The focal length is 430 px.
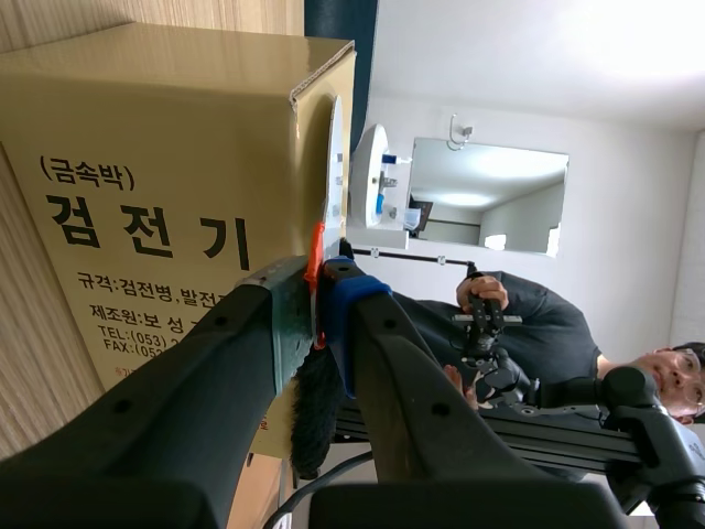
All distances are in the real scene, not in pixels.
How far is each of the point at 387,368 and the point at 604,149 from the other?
294.9 centimetres

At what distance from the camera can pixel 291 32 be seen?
1.444 ft

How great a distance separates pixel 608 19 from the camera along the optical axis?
5.410 feet

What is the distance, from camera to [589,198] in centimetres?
255.9

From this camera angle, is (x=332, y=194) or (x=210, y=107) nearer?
(x=210, y=107)

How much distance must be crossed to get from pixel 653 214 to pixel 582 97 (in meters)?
0.826

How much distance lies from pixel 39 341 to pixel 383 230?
2204 millimetres

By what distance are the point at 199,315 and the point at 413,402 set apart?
0.403ft

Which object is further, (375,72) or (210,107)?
(375,72)

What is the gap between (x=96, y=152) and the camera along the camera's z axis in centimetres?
13.3

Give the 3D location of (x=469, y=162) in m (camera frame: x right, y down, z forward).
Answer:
(0.698, -0.627, 2.716)

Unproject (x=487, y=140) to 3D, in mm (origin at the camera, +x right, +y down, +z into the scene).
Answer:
(787, -745, 2635)

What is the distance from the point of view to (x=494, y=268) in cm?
265.1

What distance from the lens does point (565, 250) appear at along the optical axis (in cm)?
258.2

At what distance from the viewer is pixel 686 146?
2477 mm

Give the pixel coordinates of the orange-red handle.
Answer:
(315, 257)

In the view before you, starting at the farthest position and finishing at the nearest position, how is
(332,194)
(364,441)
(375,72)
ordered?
(375,72)
(364,441)
(332,194)

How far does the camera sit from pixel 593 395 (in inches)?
36.27
